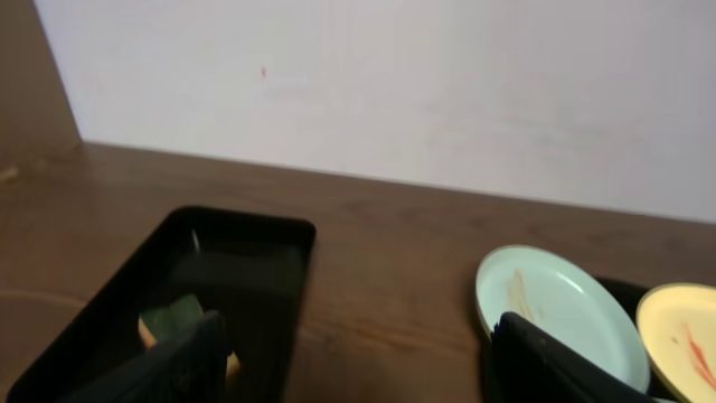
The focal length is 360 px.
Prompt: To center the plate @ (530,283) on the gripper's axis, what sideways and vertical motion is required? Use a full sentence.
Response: In gripper coordinates, pointing the fingers straight at the plate @ (530,283) calls for a shift of 204 mm to the right and 206 mm down.

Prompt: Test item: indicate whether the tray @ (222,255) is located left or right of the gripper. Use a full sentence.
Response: With the gripper as reference, the tray @ (222,255) sits to the left.

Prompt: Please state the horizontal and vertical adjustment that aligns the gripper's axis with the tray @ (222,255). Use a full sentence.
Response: The sideways and vertical offset from the gripper's axis to the tray @ (222,255) is 173 mm to the left and 187 mm down.

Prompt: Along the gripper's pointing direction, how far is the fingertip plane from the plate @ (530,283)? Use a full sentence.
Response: The approach depth from the fingertips to the plate @ (530,283) is about 275 mm.

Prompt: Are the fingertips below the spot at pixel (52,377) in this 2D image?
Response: No.

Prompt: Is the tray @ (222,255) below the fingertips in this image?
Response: No.

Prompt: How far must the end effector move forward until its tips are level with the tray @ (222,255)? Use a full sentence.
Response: Along where the gripper points, the separation between its tips and the tray @ (222,255) is 305 mm.

